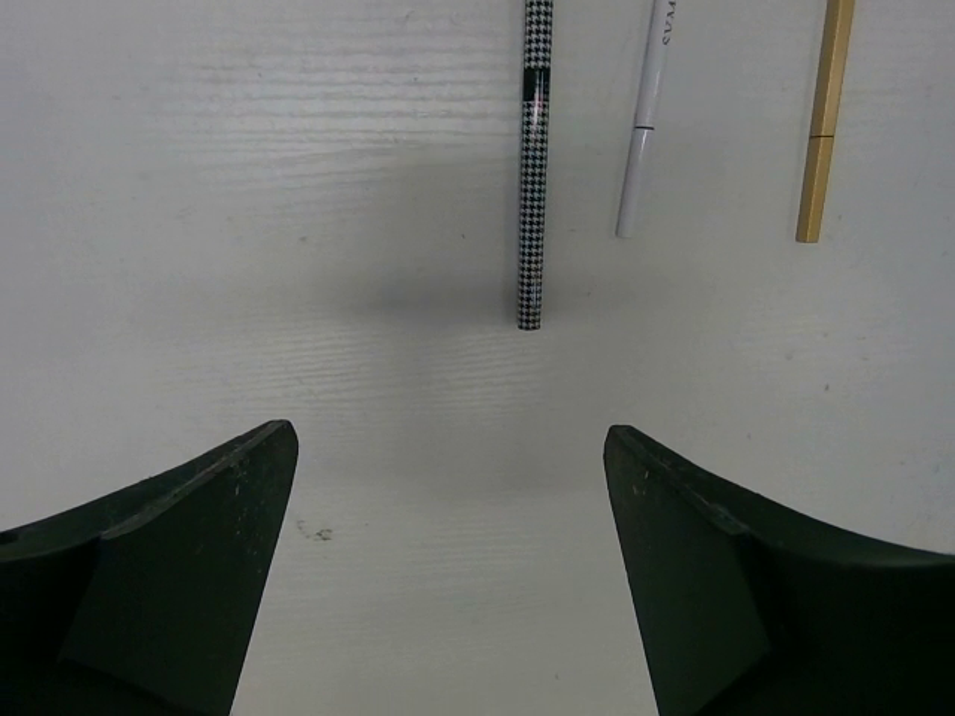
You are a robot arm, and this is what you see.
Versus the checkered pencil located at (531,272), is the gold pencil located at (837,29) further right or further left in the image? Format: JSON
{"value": "right"}
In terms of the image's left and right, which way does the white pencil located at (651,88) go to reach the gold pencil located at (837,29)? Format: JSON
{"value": "right"}
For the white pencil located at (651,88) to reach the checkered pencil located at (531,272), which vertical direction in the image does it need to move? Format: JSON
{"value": "down"}
